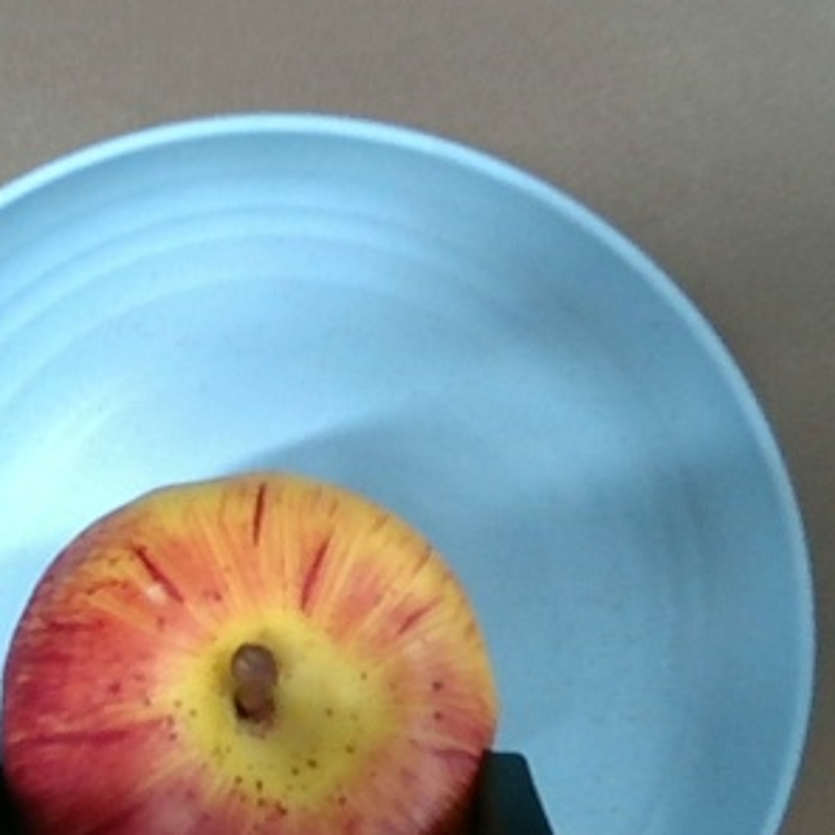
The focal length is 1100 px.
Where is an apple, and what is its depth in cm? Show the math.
Position in the image: (252, 703)
Edge pixels: (13, 793), (492, 677)
Span in pixels = sqrt((492 - 13)**2 + (793 - 677)**2) = 493 px
True span ~ 6.5 cm
Depth = focal length * true span / span in pixels = 1100 * 6.5 / 493 = 14.5 cm
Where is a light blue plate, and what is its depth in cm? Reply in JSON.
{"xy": [370, 308], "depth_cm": 21.5}
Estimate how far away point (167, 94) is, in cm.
21.8
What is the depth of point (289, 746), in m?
0.136
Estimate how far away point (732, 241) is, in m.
0.224
